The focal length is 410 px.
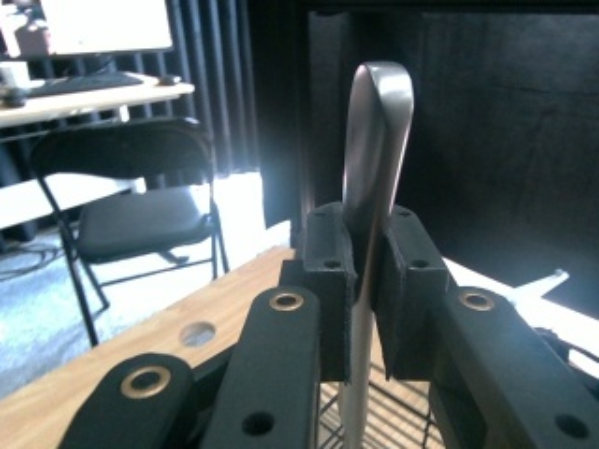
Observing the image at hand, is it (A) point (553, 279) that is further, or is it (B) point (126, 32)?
(B) point (126, 32)

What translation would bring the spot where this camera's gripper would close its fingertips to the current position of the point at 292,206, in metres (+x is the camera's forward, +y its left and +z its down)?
(1.612, 0.040, -0.083)

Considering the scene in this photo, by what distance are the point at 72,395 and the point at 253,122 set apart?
233.7cm

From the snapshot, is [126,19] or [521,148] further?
[126,19]

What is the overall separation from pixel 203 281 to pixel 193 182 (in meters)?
0.889

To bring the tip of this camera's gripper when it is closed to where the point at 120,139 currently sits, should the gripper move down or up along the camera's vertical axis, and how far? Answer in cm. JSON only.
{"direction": "up", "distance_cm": 21.4}

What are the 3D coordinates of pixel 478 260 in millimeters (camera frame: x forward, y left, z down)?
(1375, -620, 126)

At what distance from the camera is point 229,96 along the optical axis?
2.503 meters

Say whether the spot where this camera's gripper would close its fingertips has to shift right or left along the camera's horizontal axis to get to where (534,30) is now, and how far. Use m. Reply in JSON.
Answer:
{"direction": "right", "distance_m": 0.593}

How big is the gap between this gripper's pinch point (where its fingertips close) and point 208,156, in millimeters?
1031

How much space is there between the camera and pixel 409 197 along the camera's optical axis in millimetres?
1503

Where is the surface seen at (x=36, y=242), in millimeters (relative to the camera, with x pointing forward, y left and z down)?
(2038, 1280, 87)

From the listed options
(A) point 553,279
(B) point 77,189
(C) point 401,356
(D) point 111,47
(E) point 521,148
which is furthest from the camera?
(B) point 77,189

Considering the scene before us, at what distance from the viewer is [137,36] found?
5.502 feet

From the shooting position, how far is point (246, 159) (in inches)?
108.29

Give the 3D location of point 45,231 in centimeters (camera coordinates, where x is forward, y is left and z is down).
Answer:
(209.6, 127.0, 3.3)

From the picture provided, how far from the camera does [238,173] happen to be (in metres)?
2.743

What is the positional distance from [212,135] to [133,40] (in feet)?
2.877

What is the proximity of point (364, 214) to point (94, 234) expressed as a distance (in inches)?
49.44

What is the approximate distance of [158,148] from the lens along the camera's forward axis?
1.044m

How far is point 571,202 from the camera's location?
3.564 feet

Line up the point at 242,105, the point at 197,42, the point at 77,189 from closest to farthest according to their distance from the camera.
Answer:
the point at 77,189 → the point at 197,42 → the point at 242,105

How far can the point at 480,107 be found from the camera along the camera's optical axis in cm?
119.1

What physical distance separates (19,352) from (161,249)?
0.692m

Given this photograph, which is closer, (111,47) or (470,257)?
(470,257)

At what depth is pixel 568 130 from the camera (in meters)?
1.031

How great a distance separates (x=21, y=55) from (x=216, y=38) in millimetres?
1102
